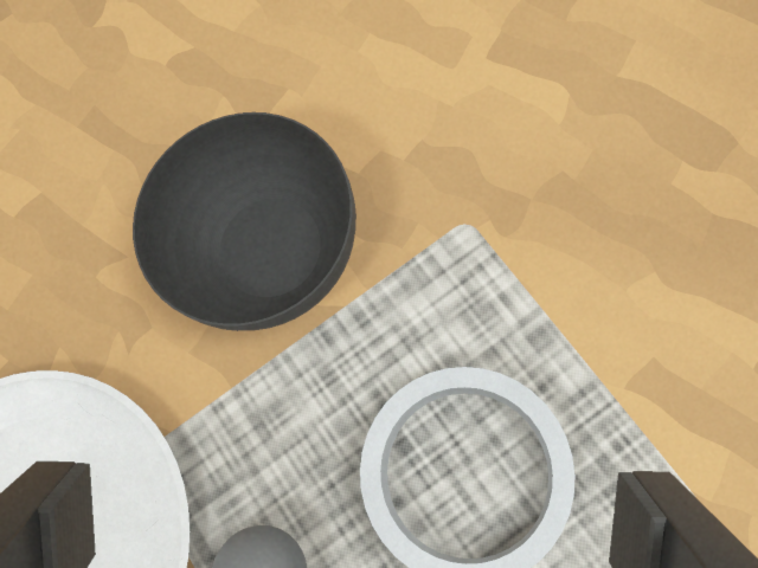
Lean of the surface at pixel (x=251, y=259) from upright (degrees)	90
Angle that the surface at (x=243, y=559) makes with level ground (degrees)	25
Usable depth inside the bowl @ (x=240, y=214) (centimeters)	5
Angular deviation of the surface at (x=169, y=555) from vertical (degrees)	65
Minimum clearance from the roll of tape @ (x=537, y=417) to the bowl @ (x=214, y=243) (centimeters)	6
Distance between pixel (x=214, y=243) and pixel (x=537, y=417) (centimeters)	19
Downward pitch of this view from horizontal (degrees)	73
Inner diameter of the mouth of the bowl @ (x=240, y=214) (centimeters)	10
